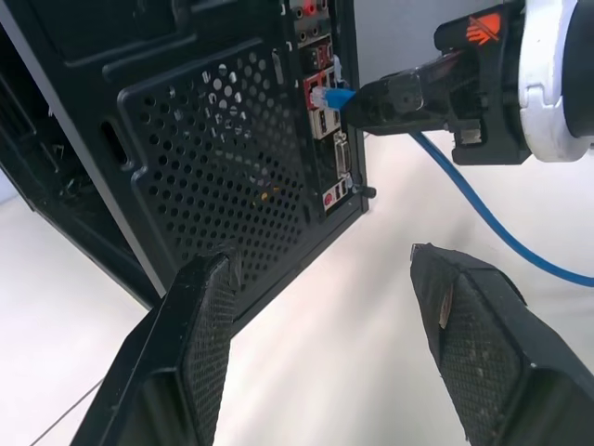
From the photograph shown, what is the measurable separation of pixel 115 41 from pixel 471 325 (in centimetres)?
16.6

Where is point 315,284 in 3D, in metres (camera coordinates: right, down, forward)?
(0.013, 0.045, 0.279)

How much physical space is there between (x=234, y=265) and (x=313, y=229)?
0.641 ft

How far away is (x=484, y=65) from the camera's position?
5.26 inches

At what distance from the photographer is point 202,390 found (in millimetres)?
67

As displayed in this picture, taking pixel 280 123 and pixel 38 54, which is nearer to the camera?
pixel 38 54

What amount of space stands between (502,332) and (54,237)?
442 mm

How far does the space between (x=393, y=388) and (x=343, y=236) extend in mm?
142

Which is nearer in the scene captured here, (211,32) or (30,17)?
(30,17)

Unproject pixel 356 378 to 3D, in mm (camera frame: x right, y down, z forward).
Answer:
(35, 90, 212)

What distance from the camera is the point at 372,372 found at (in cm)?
21.4

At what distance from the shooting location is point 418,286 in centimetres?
10.1

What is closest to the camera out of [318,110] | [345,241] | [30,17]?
[30,17]

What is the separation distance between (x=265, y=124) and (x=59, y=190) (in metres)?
0.347

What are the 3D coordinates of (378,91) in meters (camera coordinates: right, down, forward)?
(0.040, -0.066, 0.180)

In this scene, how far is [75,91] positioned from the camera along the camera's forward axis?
5.65 inches

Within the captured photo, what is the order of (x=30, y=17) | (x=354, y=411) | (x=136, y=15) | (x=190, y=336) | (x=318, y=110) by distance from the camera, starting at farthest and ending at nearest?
(x=318, y=110), (x=354, y=411), (x=136, y=15), (x=30, y=17), (x=190, y=336)

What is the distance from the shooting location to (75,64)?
141 mm

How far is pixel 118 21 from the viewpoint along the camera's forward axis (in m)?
0.149

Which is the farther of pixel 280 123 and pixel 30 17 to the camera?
pixel 280 123

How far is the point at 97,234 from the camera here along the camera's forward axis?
0.366 m

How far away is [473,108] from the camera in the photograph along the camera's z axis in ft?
0.474

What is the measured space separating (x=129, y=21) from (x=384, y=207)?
0.252 meters
